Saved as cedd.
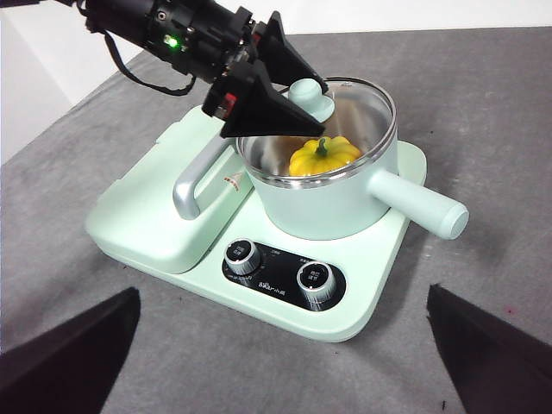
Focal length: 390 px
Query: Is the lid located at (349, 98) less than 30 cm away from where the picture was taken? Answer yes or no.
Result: No.
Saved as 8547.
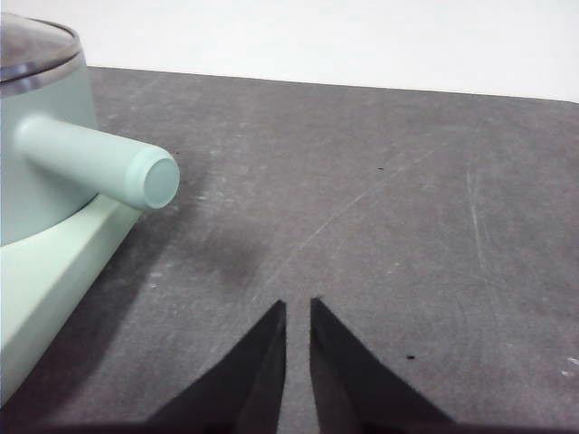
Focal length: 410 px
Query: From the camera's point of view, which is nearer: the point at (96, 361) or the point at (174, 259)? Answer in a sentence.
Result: It's the point at (96, 361).
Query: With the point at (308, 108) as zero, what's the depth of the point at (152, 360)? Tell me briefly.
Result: -34.6 cm, approximately.
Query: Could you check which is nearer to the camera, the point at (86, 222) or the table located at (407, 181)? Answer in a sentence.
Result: The point at (86, 222) is closer.
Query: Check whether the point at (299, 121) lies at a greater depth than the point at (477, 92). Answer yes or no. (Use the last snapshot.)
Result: No.
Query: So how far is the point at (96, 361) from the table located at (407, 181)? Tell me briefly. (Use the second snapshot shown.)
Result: Around 32.0 cm.
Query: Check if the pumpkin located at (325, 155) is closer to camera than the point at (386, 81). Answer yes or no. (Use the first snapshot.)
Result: Yes.
